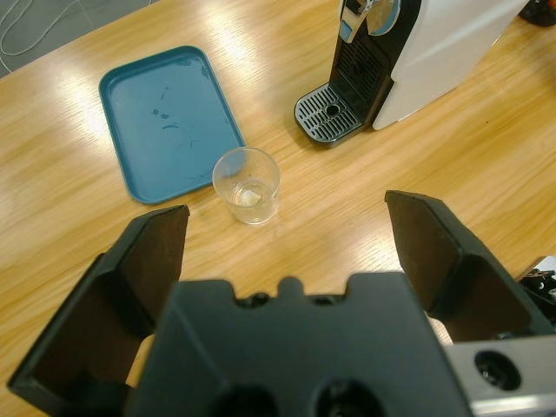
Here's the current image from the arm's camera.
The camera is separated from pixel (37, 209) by 34.8 cm.
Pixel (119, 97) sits 39.4 cm from the camera.
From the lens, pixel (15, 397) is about 29.2 cm away.
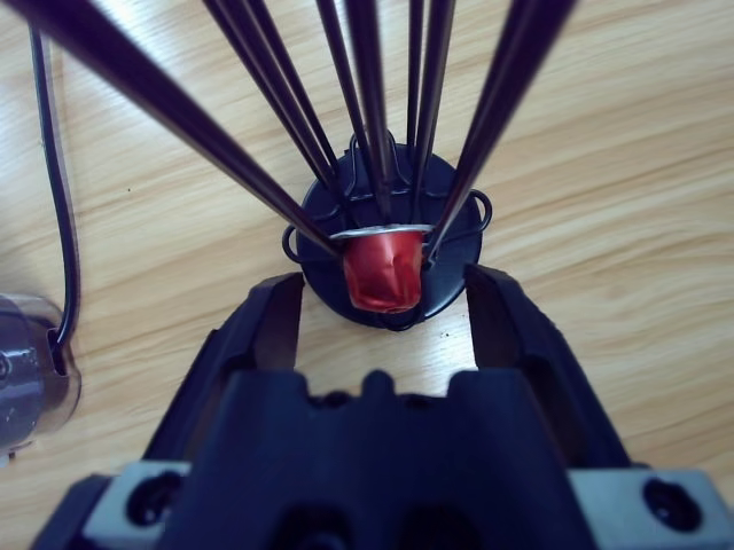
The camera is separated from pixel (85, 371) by 21.9 cm.
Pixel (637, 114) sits 20.4 cm from the camera.
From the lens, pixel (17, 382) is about 17.9 cm away.
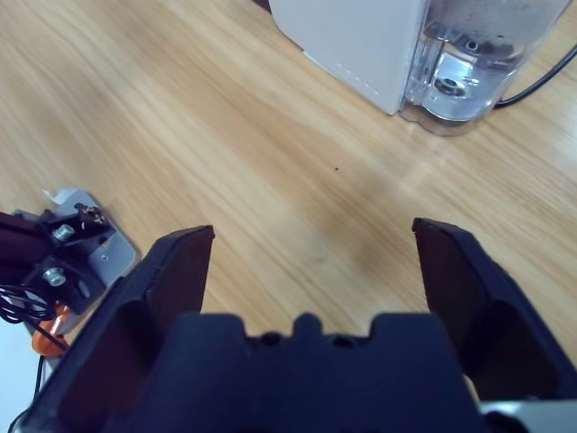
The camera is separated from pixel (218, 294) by 28.3 cm.
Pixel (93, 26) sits 42.1 cm from the camera.
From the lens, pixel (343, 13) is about 25.3 cm away.
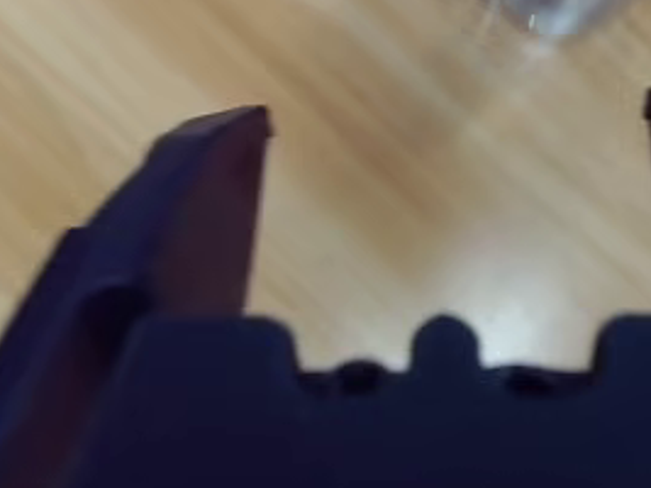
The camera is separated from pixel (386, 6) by 36.9 cm.
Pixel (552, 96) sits 36.0 cm from the camera.
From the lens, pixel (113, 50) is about 39.2 cm away.
